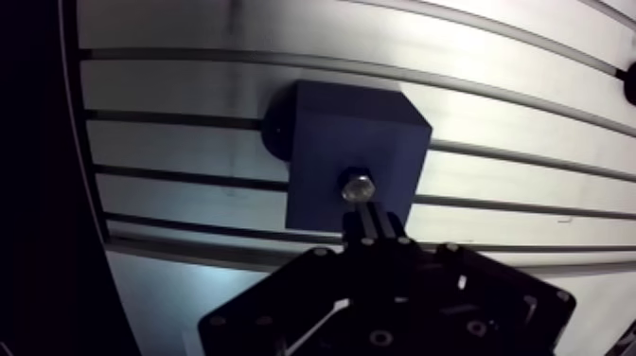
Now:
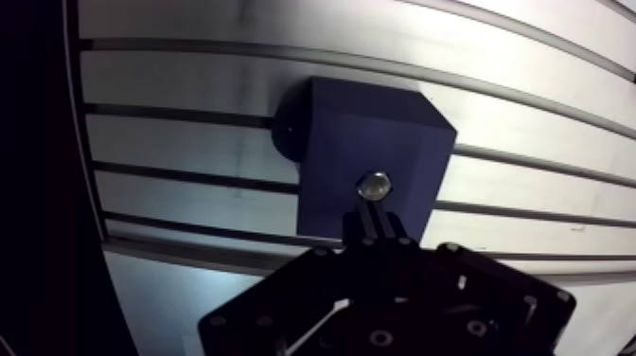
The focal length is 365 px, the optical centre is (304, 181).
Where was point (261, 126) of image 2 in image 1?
[251, 128]
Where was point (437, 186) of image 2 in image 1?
[416, 181]
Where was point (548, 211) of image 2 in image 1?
[534, 204]
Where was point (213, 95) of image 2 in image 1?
[206, 99]
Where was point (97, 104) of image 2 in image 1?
[97, 110]
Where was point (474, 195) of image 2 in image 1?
[459, 189]
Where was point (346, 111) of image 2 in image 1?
[327, 112]
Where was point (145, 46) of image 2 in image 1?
[141, 55]
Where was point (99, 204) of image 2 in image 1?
[100, 206]
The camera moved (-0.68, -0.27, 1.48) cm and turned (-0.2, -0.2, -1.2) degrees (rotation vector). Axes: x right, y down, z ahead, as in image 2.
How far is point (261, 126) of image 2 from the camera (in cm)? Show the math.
Match in image 1: (251, 128)
Lens distortion: small
Corrected for the turn = (251, 128) rotated by (0.2, 0.2, 1.2) degrees = (253, 126)
Shift in x = 253 − 261 = -8 px, too small to triangulate
Estimated depth ≈ 25.2 cm
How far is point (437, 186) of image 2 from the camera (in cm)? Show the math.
Match in image 1: (416, 181)
Lens distortion: too large to triangulate
Estimated depth ≈ 18.7 cm
